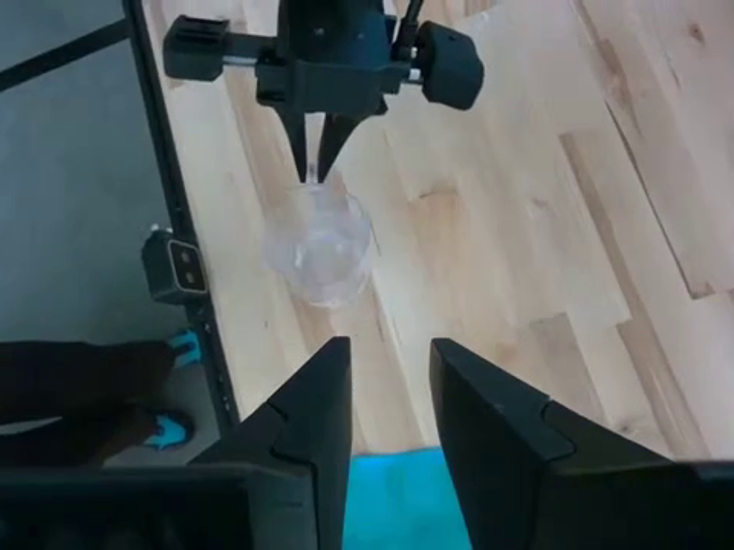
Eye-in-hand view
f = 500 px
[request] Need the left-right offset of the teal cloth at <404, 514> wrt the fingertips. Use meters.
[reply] right 0.027
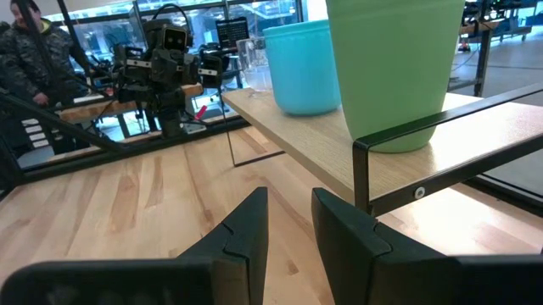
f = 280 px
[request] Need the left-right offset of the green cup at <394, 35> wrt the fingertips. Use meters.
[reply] right 0.058
